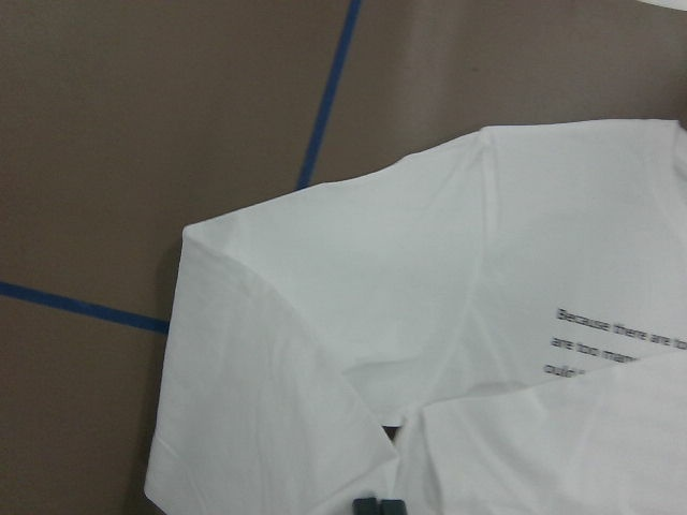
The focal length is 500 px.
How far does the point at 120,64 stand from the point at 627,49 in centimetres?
44.1

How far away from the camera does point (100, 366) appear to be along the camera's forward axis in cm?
36.4

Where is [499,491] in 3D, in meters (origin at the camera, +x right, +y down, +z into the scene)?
(0.111, 0.165, 0.355)

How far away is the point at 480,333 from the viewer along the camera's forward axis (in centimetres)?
38.3

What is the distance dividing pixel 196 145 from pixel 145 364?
17.6 centimetres

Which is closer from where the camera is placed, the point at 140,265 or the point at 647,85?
the point at 140,265

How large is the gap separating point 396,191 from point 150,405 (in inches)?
9.68

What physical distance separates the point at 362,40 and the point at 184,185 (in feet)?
0.646

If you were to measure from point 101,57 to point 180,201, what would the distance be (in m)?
0.145

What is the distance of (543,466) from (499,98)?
29.6 centimetres

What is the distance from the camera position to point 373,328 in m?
0.376

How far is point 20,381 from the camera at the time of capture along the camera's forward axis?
0.362 meters

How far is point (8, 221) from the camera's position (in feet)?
1.260

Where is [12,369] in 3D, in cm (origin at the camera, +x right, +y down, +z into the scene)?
(-24.2, 8.0, 36.3)

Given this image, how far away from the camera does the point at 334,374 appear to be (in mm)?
342

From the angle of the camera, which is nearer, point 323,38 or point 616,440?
point 616,440

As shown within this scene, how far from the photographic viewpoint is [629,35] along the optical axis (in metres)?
0.448

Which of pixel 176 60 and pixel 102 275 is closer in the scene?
pixel 102 275

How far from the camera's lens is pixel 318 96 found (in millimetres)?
419

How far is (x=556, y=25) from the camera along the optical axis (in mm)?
446

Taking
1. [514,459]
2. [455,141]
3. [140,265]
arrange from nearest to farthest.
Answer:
1. [514,459]
2. [140,265]
3. [455,141]

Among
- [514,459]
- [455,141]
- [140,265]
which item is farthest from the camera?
[455,141]

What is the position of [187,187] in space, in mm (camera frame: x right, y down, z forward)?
(-125, -58, 397)
